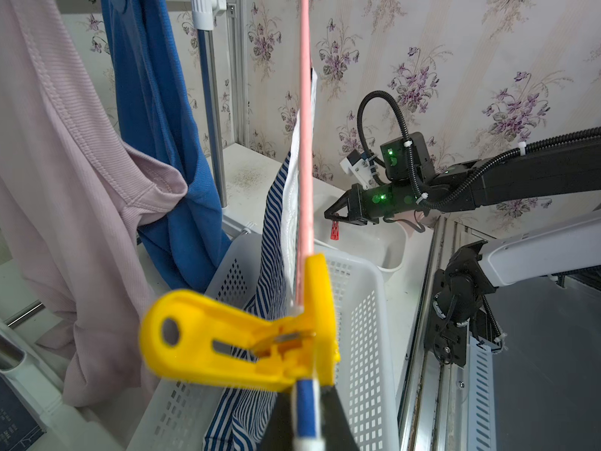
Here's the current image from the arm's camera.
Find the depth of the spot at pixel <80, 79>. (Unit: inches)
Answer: ~5.9 inches.
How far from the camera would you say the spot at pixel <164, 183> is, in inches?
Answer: ~9.8 inches.
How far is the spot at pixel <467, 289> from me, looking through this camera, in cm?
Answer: ~42.2 centimetres.
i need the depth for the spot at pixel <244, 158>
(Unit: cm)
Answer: ~84.0 centimetres.
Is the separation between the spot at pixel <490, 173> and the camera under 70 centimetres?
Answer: Yes.
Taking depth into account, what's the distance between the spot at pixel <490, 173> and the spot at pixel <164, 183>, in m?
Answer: ~0.398 metres.
